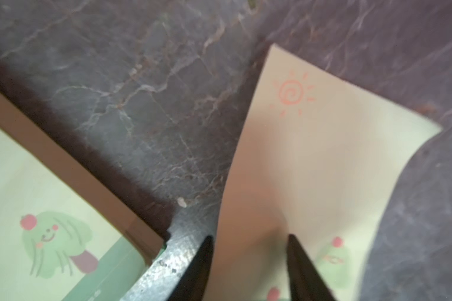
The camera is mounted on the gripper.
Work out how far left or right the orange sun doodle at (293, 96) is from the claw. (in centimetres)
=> right by 2.2 centimetres
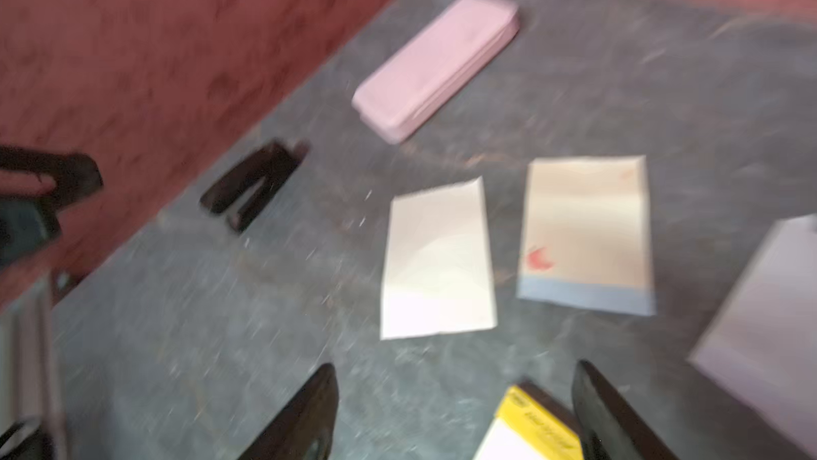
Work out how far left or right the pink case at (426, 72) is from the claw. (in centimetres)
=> left by 2.9 centimetres
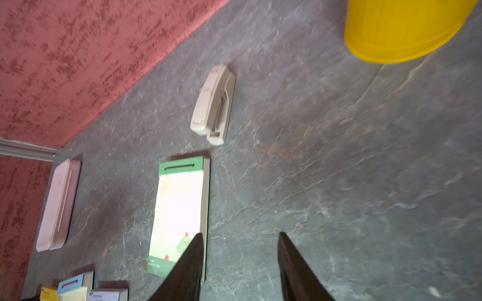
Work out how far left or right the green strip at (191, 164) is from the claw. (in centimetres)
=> left by 6.8 centimetres
